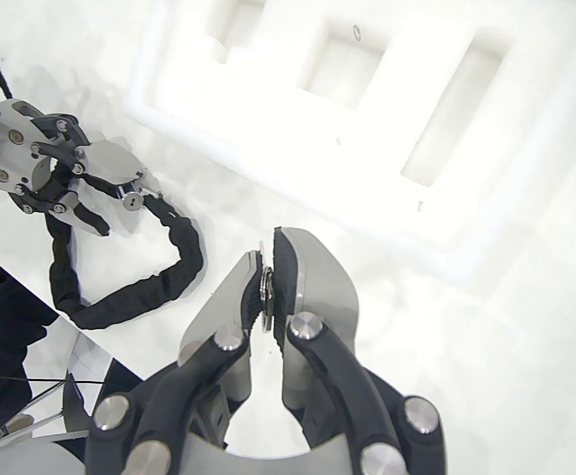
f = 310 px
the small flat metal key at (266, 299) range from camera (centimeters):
11.3
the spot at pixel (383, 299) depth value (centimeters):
26.2
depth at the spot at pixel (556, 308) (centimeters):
22.5
